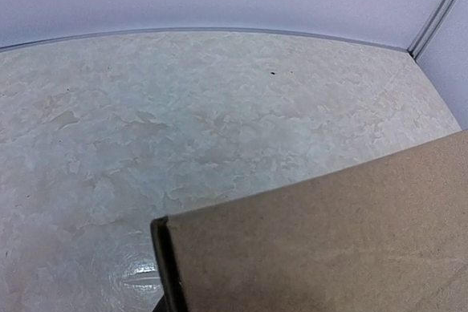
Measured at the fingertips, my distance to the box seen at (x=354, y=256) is 5 centimeters.
